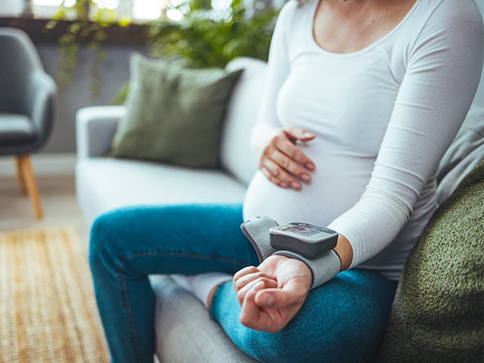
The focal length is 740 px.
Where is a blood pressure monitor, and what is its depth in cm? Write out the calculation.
Position in the image: (303, 239)
Edges: (269, 236), (336, 241)
Apparent span = sqrt((336 - 269)**2 + (241 - 236)**2) = 67 px
Physical span ~ 8.8 cm
Distance from the camera = focal length * physical span / apparent span = 740 * 8.8 / 67 = 97.2 cm
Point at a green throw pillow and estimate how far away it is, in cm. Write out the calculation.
Position in the image: (173, 114)
Edges: (109, 152), (241, 71)
Apparent span = sqrt((241 - 109)**2 + (152 - 71)**2) = 155 px
Physical span ~ 43.8 cm
Distance from the camera = focal length * physical span / apparent span = 740 * 43.8 / 155 = 209.1 cm
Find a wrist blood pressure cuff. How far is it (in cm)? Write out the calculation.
Position in the image: (266, 250)
Edges: (240, 225), (336, 274)
Apparent span = sqrt((336 - 240)**2 + (274 - 225)**2) = 108 px
Physical span ~ 14.6 cm
Distance from the camera = focal length * physical span / apparent span = 740 * 14.6 / 108 = 100.0 cm
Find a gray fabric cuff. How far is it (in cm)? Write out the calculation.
Position in the image: (318, 265)
Edges: (274, 252), (339, 271)
Apparent span = sqrt((339 - 274)**2 + (271 - 252)**2) = 68 px
Physical span ~ 8.9 cm
Distance from the camera = focal length * physical span / apparent span = 740 * 8.9 / 68 = 96.9 cm
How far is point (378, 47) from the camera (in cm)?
113.6
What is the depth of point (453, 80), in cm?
104.9
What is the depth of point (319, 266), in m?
0.965
